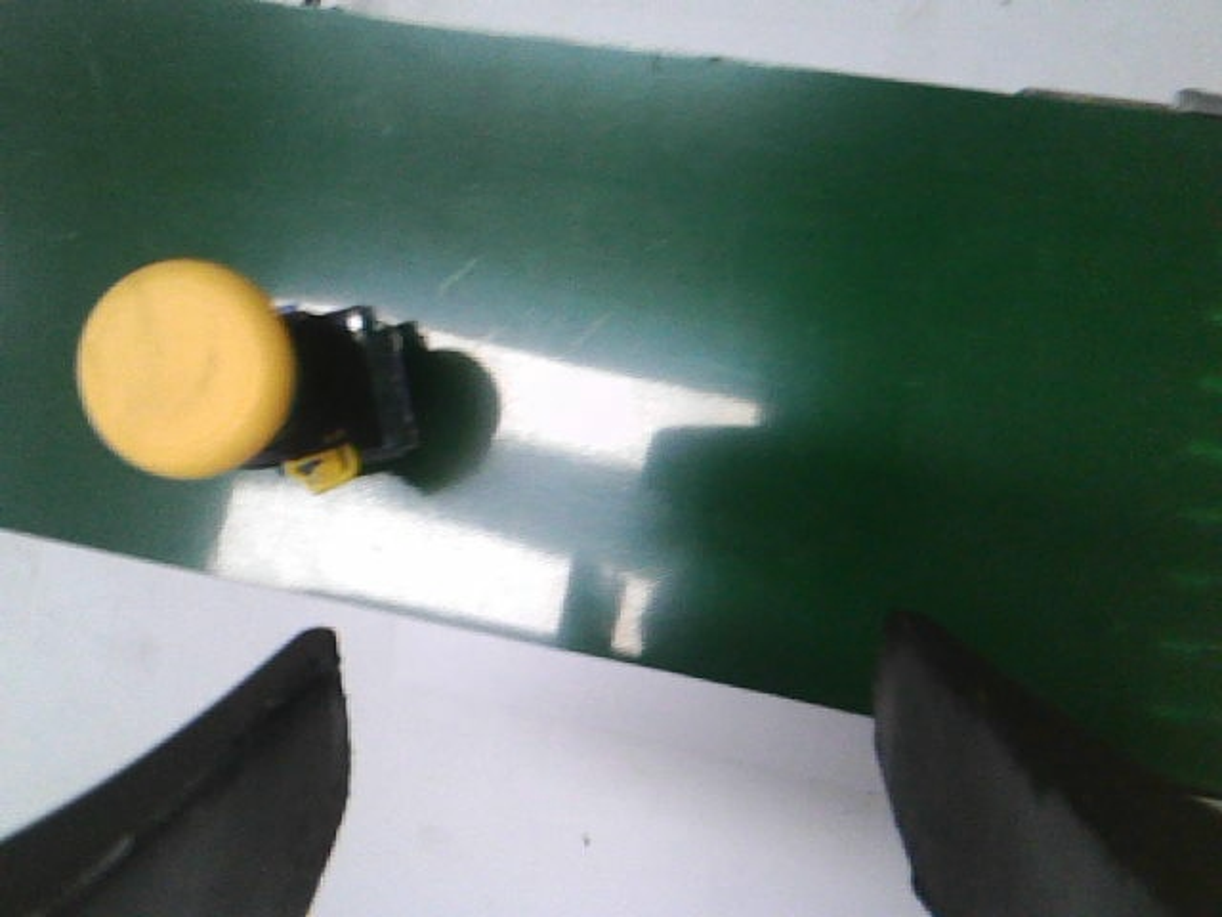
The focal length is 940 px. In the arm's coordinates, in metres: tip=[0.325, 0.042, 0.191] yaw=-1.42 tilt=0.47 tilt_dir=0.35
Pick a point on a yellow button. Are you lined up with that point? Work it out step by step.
Yellow button: pixel (184, 352)
Where the gripper would land: (671, 615)
Offset right in the picture ≈ -0.073 m
Offset up in the picture ≈ 0.050 m
Picture right, in the arm's axes = (cos(yaw), sin(yaw)) = (cos(-1.42), sin(-1.42)) = (0.150, -0.989)
Picture up, in the arm's axes = (-sin(yaw), cos(yaw)) = (0.989, 0.150)
Move = offset right × picture right + offset up × picture up = -0.073 × (0.150, -0.989) + 0.050 × (0.989, 0.150) = (0.038, 0.080) m
New position = tip + move = (0.325, 0.042) + (0.038, 0.080) = (0.363, 0.122) m
Distance to move = √(0.038² + 0.080²) = 0.089 m
Lined up (within 0.02 m)? 0.089 ≥ 0.02, so no
